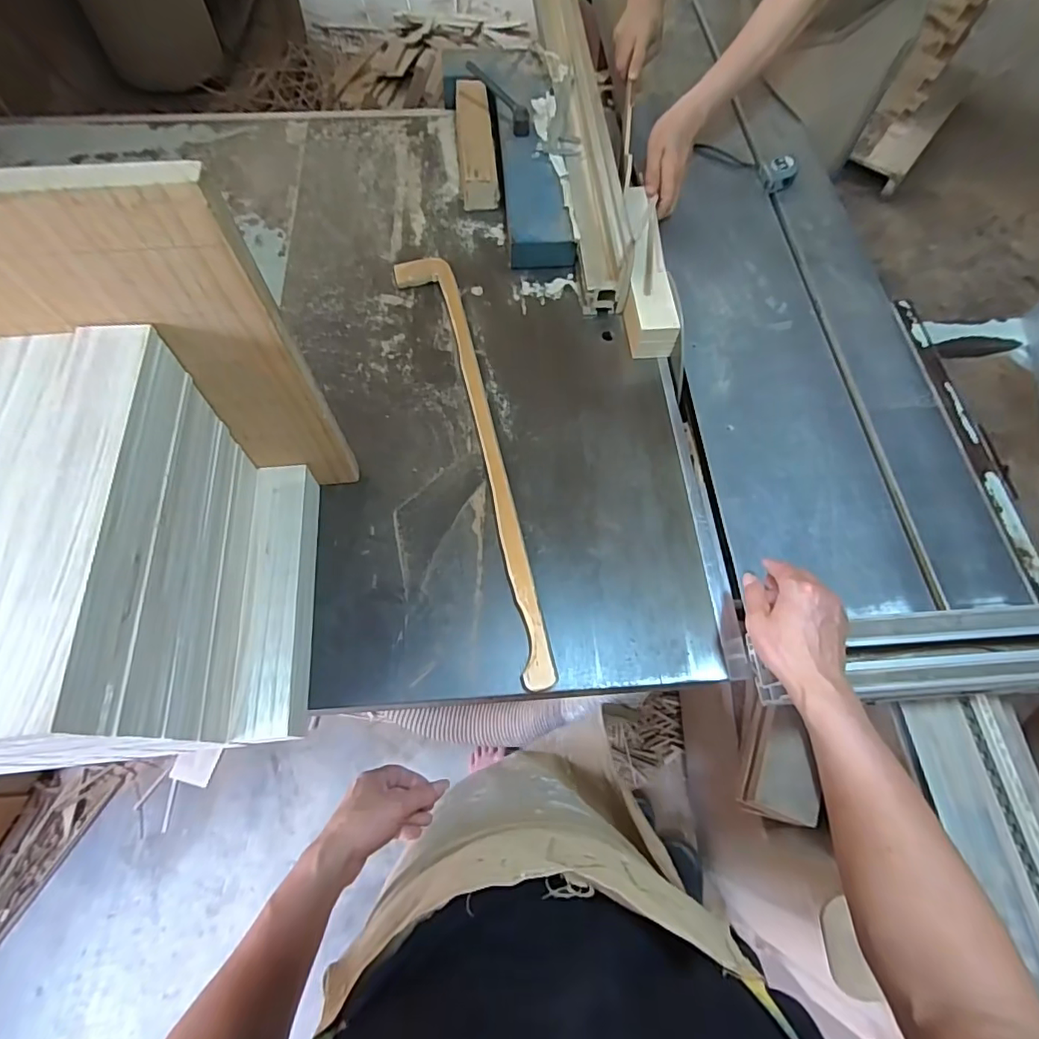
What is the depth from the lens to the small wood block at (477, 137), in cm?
95.7
